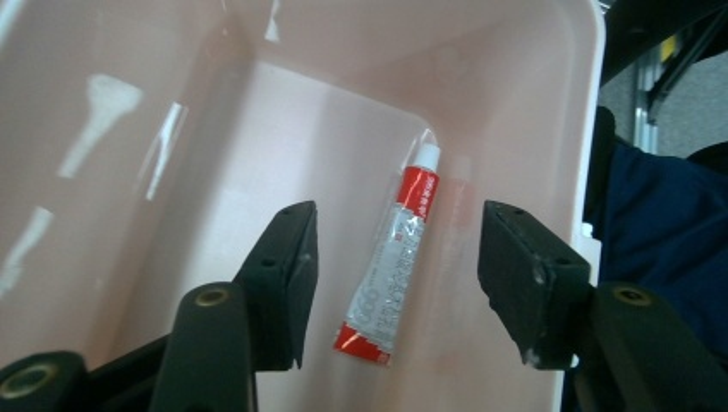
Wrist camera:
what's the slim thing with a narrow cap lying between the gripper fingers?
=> a small squeeze tube
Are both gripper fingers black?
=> Yes, both fingers are black.
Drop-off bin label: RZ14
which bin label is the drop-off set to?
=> RZ14
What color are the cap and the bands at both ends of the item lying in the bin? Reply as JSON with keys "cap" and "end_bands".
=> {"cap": "white", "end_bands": "red"}
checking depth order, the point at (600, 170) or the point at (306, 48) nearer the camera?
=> the point at (306, 48)
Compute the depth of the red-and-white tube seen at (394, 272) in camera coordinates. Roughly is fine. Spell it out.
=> twenty-one centimetres
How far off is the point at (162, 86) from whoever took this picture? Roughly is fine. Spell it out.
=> eighteen centimetres
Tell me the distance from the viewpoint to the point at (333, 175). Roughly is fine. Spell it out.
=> twenty-two centimetres
